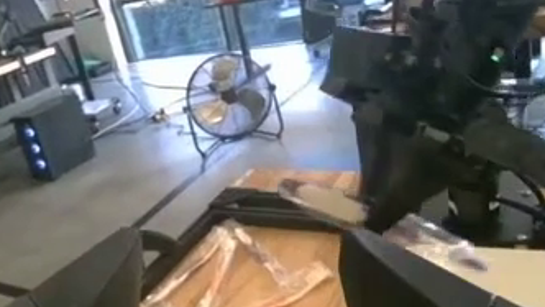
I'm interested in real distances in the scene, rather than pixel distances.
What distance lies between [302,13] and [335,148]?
1.95 metres

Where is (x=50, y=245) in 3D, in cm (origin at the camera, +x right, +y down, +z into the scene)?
(-124.9, 51.8, 285.2)

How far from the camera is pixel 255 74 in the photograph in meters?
3.78

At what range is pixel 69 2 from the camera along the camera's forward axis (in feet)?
16.77

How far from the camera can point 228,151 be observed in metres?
3.67

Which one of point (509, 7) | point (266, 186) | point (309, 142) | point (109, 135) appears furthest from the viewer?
point (109, 135)

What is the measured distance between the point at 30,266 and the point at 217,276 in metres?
2.34

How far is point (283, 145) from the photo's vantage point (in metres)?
3.59

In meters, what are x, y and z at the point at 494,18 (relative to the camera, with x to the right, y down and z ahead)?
(0.126, -0.077, 0.323)

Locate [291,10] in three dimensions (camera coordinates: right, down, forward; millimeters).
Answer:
(159, -1316, 4951)

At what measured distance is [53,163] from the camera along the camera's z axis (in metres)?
3.82

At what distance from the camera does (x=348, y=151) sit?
128.93 inches

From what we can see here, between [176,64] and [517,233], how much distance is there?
5.13 m

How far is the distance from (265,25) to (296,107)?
4.008 ft

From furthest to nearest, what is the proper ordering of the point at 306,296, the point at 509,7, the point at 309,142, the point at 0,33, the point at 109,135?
1. the point at 109,135
2. the point at 0,33
3. the point at 309,142
4. the point at 306,296
5. the point at 509,7

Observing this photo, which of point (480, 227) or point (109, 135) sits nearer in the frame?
point (480, 227)

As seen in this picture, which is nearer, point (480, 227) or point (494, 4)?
point (494, 4)

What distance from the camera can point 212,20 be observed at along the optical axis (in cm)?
537.9

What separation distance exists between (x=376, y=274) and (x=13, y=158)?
499.6cm

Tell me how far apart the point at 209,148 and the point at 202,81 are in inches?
19.21

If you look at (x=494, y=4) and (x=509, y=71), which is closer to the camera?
(x=494, y=4)

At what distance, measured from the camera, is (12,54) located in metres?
3.76

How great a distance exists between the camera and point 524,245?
0.64 metres
